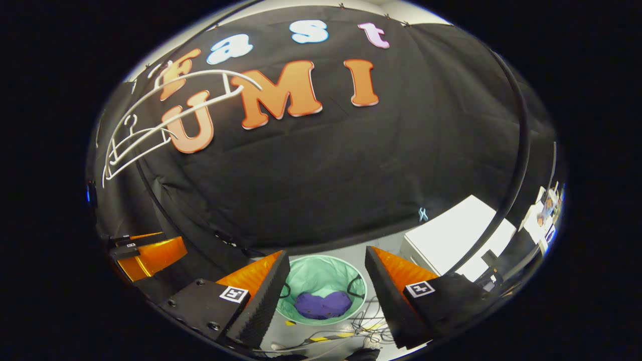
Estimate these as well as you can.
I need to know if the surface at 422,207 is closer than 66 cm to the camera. no
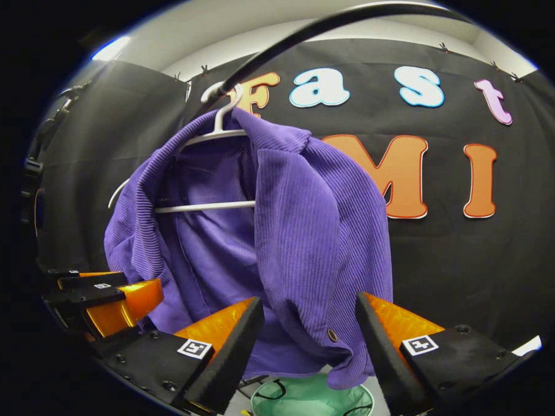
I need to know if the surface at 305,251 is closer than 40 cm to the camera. yes
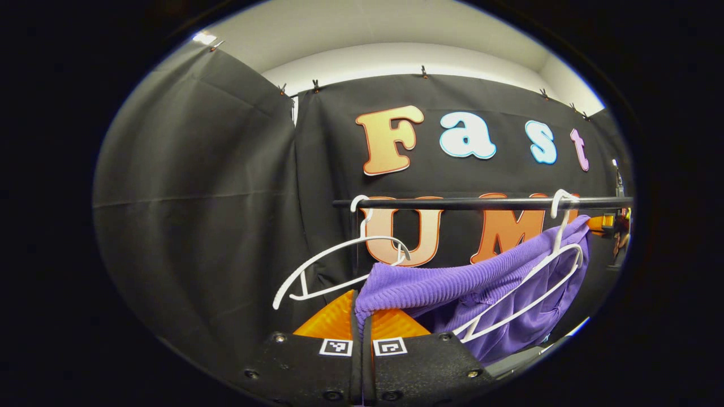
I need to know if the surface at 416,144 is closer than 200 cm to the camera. yes
